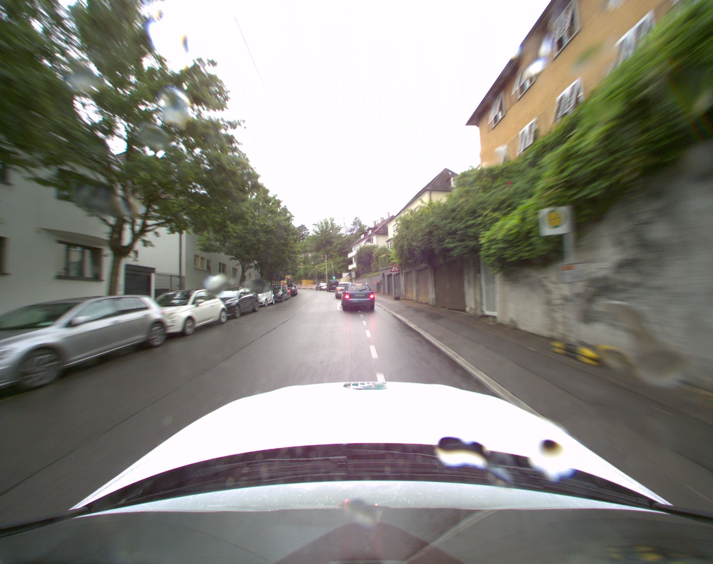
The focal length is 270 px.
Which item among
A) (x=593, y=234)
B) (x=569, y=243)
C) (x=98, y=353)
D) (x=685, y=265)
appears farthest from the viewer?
(x=98, y=353)

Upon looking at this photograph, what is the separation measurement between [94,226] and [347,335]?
483 inches

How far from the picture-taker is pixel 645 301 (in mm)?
3903

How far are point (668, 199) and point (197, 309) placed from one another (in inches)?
452

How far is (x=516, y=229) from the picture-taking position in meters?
6.11

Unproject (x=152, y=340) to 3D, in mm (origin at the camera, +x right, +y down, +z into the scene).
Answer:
(-5456, 1555, 6960)

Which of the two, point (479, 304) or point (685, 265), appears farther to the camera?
point (479, 304)

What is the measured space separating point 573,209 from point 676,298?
1958mm

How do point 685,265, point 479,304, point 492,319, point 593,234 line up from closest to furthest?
point 685,265 < point 593,234 < point 492,319 < point 479,304

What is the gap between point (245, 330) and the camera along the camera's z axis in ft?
29.1

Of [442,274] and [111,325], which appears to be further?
[442,274]

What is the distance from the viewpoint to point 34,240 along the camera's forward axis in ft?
31.9

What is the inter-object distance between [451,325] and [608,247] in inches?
177

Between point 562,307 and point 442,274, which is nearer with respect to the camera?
point 562,307

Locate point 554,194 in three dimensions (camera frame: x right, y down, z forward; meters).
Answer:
(3.55, -1.55, 4.90)

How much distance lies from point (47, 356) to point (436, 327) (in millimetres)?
8465

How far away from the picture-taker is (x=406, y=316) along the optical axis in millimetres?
11094

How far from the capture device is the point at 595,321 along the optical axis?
4.73 m

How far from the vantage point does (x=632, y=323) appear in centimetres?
410

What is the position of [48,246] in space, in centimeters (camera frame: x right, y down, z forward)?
(-1193, -127, 1015)

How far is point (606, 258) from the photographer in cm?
449

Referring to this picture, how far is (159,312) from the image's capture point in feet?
23.8

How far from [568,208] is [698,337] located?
2.72 meters
